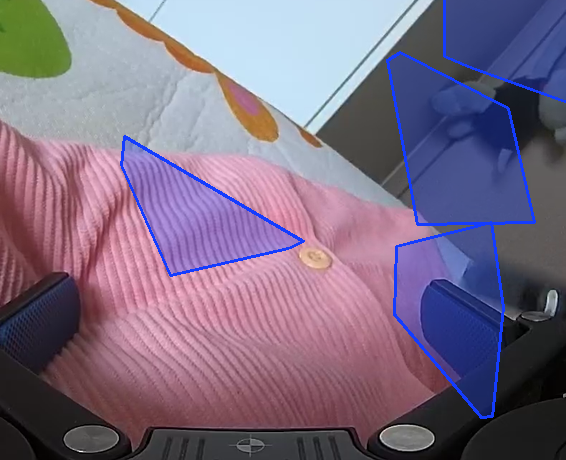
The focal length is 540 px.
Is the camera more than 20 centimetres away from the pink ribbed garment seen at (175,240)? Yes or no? no
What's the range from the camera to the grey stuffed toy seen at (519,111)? roughly 98.0 centimetres
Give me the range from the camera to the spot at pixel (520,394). roughly 7.8 centimetres
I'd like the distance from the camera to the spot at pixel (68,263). roughly 13.8 centimetres
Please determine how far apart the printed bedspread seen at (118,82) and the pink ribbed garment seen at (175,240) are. roughly 15.5 centimetres
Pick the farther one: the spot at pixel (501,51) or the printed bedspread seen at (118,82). the spot at pixel (501,51)
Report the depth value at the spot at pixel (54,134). roughly 21.0 centimetres
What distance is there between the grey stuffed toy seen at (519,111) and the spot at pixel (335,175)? roughly 76.4 centimetres
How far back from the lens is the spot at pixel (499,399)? roughly 7.4 centimetres
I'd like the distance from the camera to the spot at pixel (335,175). roughly 38.2 centimetres
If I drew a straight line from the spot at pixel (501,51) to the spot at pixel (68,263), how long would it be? roughly 117.5 centimetres
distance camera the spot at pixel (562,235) roughly 106.1 centimetres
